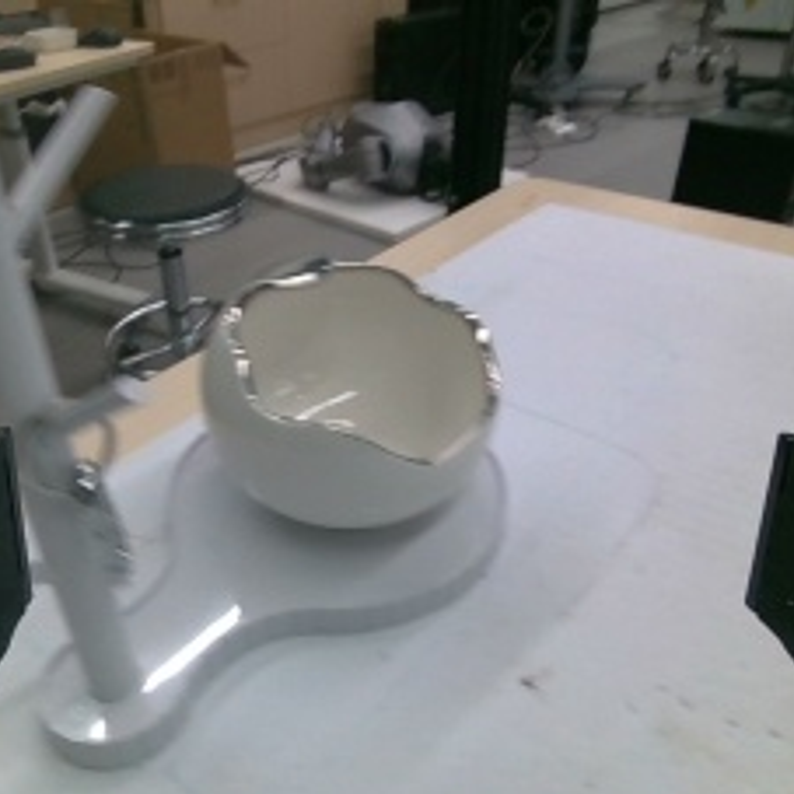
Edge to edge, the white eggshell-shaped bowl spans 5 inches.
